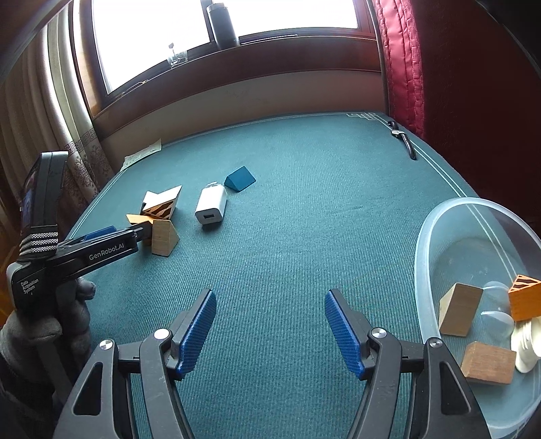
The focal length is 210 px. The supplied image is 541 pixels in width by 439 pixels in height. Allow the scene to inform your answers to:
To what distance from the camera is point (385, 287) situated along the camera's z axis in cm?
14.0

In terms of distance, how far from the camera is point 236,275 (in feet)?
0.573

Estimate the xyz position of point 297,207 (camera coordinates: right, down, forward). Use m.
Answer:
(0.027, -0.033, 0.221)

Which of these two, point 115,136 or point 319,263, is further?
point 115,136

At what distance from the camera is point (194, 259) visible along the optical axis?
19.6cm

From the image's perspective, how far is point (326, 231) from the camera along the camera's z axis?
0.191 meters

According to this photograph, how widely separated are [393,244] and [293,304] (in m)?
0.104

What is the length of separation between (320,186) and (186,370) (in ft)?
0.751

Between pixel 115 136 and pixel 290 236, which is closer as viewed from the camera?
pixel 290 236

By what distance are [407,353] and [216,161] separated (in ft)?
1.230

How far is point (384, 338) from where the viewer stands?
0.224 feet

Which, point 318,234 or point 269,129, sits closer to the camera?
point 318,234

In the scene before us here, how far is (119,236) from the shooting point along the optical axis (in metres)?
0.137

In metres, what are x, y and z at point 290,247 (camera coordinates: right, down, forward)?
(0.017, 0.008, 0.185)

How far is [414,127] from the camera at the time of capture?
325mm

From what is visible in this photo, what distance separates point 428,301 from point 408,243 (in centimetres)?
8.2

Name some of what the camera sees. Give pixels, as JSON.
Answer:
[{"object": "orange striped block", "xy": [525, 297]}, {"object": "clear bowl", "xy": [426, 236]}, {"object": "tan block", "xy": [457, 314]}, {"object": "red curtain", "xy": [402, 68]}, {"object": "dark bottle", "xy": [222, 24]}, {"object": "brown block", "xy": [488, 363]}]

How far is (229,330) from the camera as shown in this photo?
141mm
